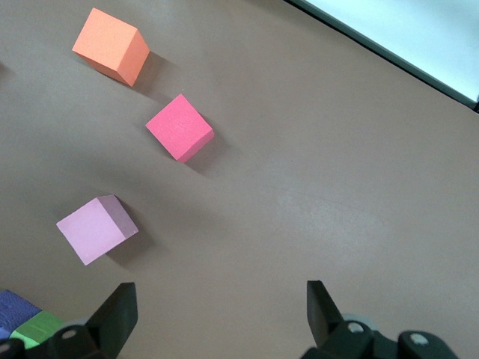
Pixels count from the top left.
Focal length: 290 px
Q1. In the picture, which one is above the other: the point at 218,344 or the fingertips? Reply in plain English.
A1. The fingertips appear above the point at 218,344 in the picture.

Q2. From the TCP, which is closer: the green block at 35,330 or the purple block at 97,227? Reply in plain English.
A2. The purple block, it's closer.

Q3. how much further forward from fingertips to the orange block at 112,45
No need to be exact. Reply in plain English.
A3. I'd say 215 mm.

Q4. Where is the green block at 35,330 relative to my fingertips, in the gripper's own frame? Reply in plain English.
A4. Move 249 mm left, 154 mm down and 187 mm forward.

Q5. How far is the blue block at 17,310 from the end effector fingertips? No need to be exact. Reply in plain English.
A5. It's 376 mm.

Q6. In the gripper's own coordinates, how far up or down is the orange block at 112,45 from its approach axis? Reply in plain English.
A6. Move 203 mm up.

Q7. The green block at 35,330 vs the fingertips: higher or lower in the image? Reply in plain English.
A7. In the image, the green block at 35,330 appears lower than the fingertips.

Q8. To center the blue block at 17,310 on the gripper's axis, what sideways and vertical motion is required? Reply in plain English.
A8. The sideways and vertical offset from the gripper's axis to the blue block at 17,310 is 284 mm left and 137 mm down.

